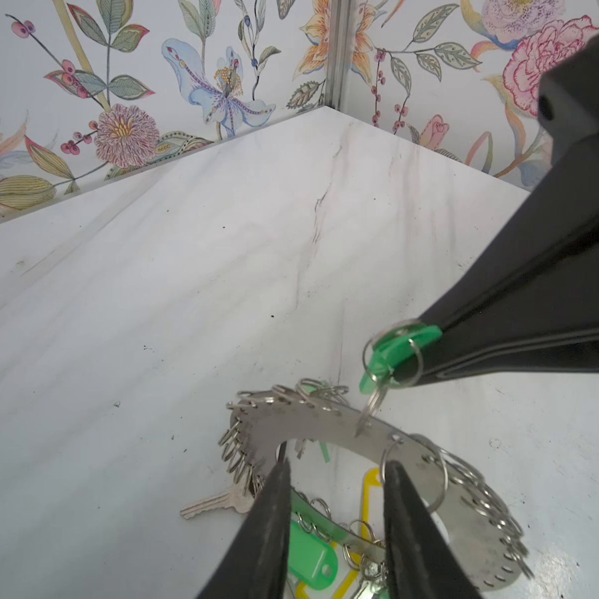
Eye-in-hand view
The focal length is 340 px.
To reach the small silver metal key at (x=238, y=500), which way would the green key tag at (x=391, y=350) need to slide across the image, right or left? Left.
Tell me whether the green-tagged key at (x=311, y=564) has to head closer to the camera or farther from the camera to reach the green key tag at (x=391, y=350). Closer.
Would a robot that picked up the small silver metal key at (x=238, y=500) and carried it to the green key tag at (x=391, y=350) need to move it farther from the camera or closer to the camera? Closer.
To bring the green-tagged key at (x=311, y=564) over to the green key tag at (x=391, y=350), does the robot need to move it down or up in the image? Up.
